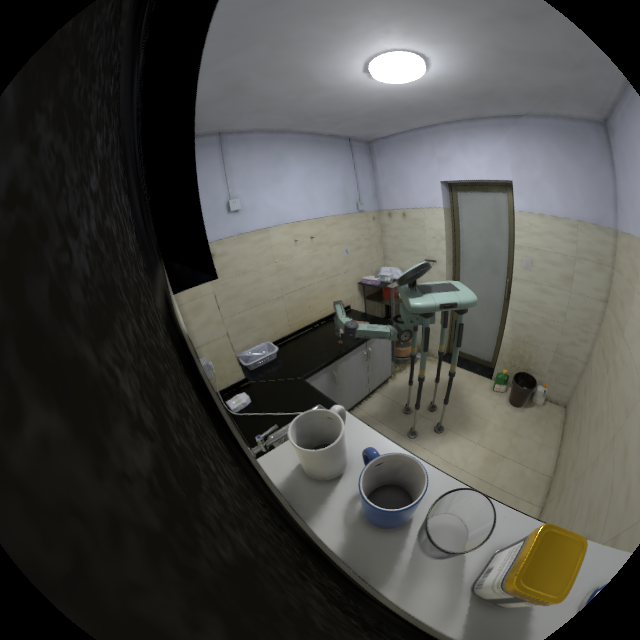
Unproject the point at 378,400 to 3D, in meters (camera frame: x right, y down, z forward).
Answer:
(0.602, 0.828, 2.274)

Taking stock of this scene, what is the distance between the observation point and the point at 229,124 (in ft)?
3.908

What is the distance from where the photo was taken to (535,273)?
1403mm

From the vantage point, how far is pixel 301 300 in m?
2.172

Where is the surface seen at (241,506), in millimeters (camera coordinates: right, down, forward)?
(-184, 438, 410)

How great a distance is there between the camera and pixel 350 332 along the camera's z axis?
4.886ft

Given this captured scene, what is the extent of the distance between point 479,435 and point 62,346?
2.381m

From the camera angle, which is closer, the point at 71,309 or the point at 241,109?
the point at 71,309

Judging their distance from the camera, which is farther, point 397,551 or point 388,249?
point 388,249

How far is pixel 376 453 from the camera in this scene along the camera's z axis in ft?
0.850

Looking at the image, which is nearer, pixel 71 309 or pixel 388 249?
pixel 71 309

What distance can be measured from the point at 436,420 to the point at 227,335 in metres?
1.929

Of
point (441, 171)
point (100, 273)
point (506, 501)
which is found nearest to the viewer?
point (100, 273)

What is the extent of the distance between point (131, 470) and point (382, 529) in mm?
302

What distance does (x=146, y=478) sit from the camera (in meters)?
0.128

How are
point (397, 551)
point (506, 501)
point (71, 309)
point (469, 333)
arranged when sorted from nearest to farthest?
point (71, 309), point (397, 551), point (506, 501), point (469, 333)

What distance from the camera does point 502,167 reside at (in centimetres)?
125.0

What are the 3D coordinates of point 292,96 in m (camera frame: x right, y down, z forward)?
(-0.172, -1.399, 0.994)

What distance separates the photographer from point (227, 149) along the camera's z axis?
1366 millimetres

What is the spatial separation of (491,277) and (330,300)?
173.6 cm

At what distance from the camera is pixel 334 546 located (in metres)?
0.207

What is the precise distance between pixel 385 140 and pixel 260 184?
1.522 m

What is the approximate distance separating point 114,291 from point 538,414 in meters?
2.920
